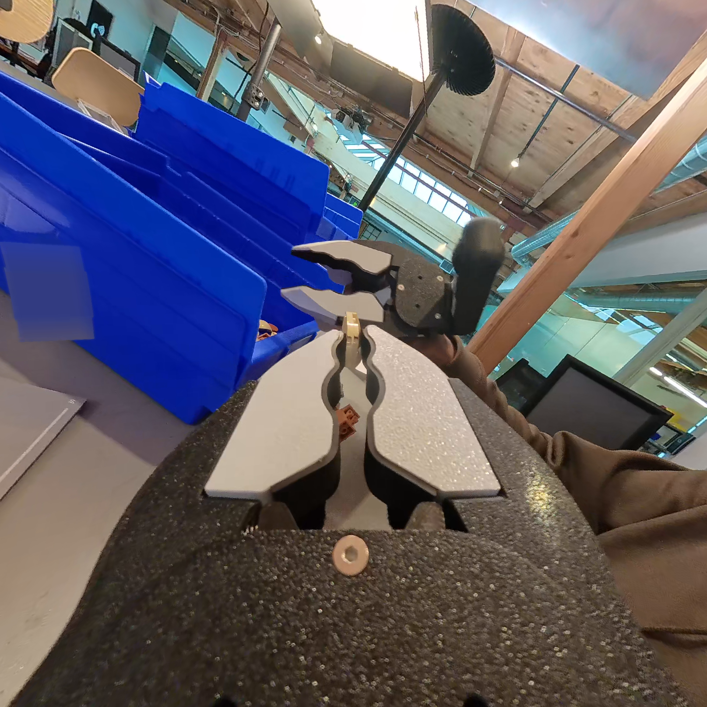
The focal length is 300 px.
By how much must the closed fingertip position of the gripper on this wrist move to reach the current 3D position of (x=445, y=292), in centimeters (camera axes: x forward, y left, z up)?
(13.3, -8.6, 4.7)

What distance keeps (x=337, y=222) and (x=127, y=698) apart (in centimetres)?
59.4

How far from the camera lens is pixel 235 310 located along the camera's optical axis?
17.9cm

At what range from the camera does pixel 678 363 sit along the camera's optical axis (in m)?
3.75

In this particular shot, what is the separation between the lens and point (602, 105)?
2.97 meters

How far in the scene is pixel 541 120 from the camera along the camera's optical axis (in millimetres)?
3600

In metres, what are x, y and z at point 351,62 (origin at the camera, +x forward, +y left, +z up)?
(0.677, 0.004, 0.666)

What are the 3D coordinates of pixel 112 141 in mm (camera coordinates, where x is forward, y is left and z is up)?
(312, 253, 223)

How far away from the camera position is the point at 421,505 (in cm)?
6.0

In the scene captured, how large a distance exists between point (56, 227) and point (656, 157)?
212.4 centimetres

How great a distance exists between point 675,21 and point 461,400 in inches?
98.97

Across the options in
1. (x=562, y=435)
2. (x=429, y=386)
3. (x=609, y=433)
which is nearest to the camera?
(x=429, y=386)

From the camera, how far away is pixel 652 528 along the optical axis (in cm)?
28.9

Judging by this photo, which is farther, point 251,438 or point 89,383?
point 89,383

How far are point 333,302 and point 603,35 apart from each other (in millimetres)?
2299

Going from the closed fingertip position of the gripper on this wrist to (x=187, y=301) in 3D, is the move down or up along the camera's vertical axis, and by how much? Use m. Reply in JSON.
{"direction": "up", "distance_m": 0.023}

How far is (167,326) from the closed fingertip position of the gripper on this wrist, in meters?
0.13

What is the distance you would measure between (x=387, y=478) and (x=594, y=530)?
1.390 feet

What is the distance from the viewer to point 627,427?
73.0cm

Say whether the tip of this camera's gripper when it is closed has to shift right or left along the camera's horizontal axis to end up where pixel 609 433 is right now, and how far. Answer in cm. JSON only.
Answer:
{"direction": "right", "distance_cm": 64.6}

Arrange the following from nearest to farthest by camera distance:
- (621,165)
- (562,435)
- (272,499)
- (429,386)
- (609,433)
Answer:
(272,499) < (429,386) < (562,435) < (609,433) < (621,165)

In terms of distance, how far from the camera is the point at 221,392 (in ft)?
0.66

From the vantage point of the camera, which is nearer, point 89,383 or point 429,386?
point 429,386

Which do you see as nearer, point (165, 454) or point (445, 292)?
point (165, 454)

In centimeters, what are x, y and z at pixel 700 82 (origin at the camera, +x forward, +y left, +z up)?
(127.8, -149.5, 116.7)

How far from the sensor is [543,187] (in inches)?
175.34

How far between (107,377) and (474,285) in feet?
0.90
